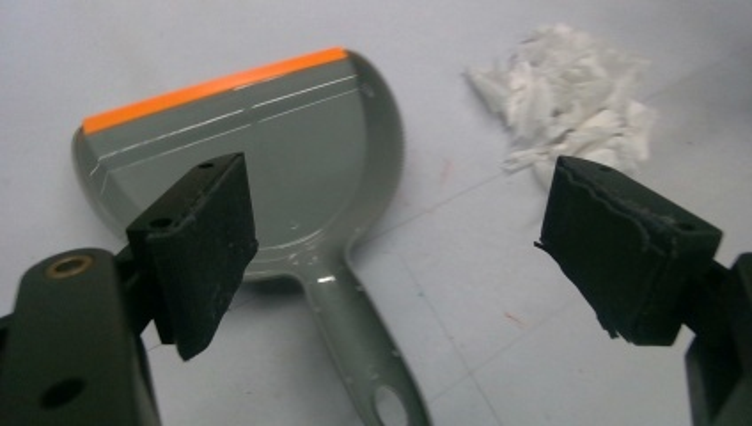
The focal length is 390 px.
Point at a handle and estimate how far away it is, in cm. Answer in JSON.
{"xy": [385, 394], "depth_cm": 19.8}
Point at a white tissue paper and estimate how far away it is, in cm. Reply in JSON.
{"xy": [559, 93], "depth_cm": 26.5}
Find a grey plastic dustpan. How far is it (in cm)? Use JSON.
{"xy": [304, 112], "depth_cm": 25.5}
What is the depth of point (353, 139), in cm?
25.2
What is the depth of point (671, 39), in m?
0.344
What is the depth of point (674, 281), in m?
0.071
